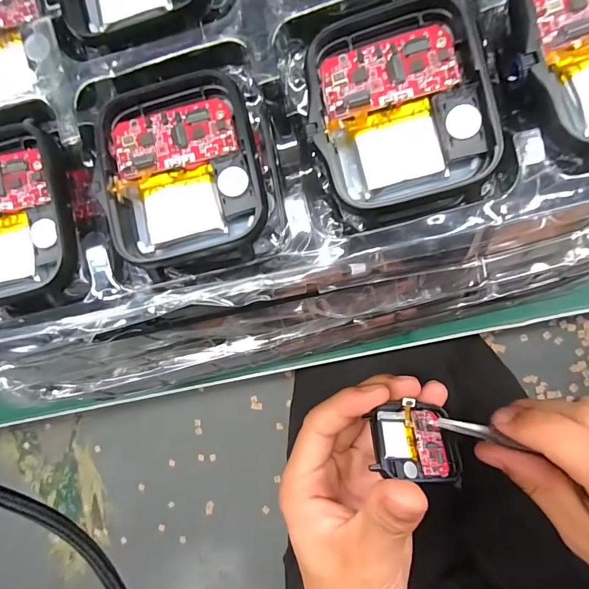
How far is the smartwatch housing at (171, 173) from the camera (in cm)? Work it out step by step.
Endpoints: (159, 83), (198, 262)
Real size ≈ 4.4 cm
Size in the image = √((198 - 159)² + (262 - 83)²) = 183 px
Focal length ≈ 380 px
Depth = focal length · real size / size in the image = 380 · 4.4 / 183 = 9.1 cm
